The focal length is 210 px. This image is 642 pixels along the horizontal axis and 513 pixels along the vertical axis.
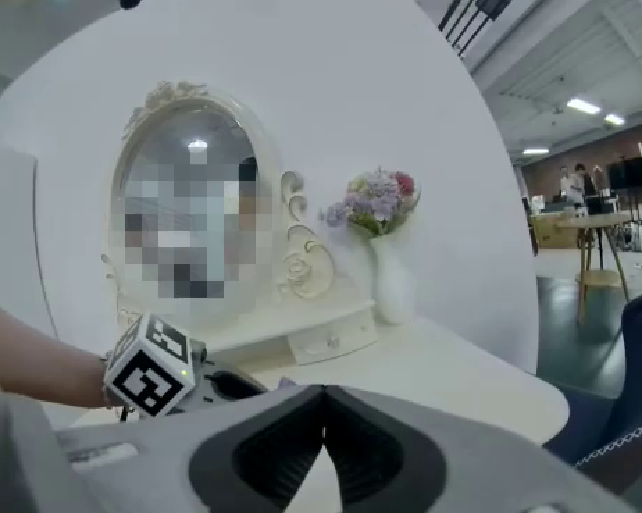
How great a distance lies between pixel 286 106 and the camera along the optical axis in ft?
1.76

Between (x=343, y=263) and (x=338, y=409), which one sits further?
(x=343, y=263)

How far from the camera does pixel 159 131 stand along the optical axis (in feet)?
1.73

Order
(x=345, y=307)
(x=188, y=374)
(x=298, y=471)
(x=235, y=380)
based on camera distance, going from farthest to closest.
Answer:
(x=345, y=307), (x=235, y=380), (x=188, y=374), (x=298, y=471)

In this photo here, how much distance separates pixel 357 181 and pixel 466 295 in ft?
1.52

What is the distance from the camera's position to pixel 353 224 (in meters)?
0.47

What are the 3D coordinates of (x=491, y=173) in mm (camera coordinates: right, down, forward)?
(561, -294, 568)

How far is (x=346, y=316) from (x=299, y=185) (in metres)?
0.35

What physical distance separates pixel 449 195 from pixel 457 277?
24.5 centimetres

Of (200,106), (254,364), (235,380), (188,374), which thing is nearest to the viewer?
(188,374)

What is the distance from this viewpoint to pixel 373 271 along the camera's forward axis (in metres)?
0.54

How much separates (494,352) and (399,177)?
2.196ft

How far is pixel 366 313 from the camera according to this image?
0.38m

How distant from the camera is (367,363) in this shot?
327 mm

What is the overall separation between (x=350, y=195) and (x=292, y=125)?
0.29 meters

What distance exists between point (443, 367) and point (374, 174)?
419mm

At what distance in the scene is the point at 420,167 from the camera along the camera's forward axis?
1.817ft

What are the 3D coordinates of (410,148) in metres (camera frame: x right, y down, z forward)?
(0.255, -0.319, 0.553)

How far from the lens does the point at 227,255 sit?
532mm

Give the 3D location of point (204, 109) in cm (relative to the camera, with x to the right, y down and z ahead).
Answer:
(-33.6, -43.8, 51.5)

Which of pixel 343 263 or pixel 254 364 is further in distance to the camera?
pixel 343 263

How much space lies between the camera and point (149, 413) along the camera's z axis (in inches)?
5.08

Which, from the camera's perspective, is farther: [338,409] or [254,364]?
[254,364]
